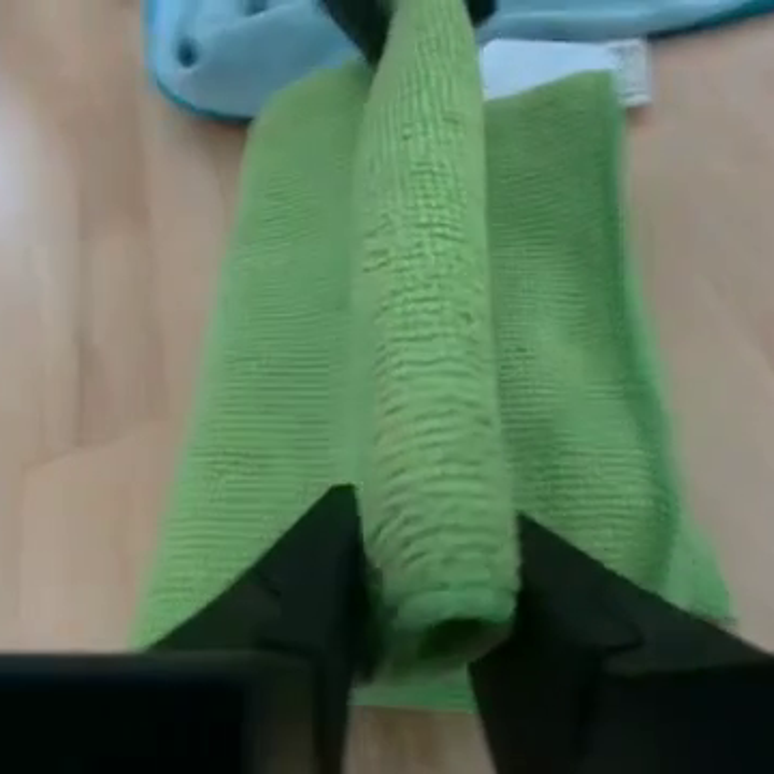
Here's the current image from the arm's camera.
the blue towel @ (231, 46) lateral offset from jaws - 4.5 centimetres to the left
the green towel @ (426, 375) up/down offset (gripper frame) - 2.7 centimetres up
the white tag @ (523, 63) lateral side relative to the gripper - right
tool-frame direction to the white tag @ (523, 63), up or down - up
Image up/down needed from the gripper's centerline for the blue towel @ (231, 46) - up
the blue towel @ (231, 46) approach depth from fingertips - 16.5 centimetres
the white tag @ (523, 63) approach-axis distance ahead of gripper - 14.7 centimetres
